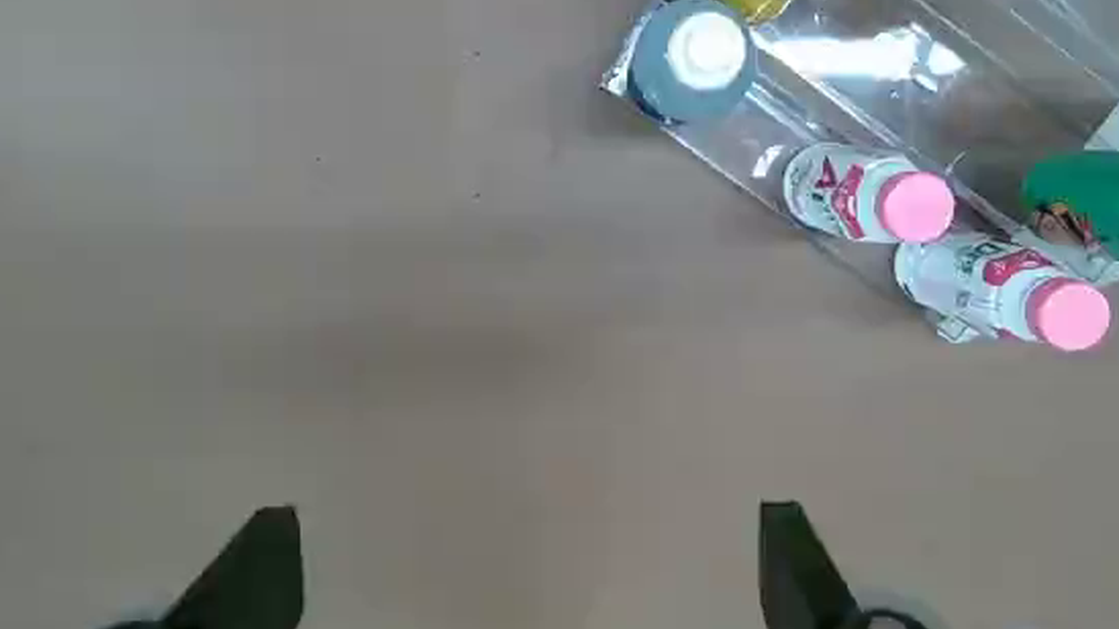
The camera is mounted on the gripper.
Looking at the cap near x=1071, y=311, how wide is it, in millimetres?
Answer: 43 millimetres.
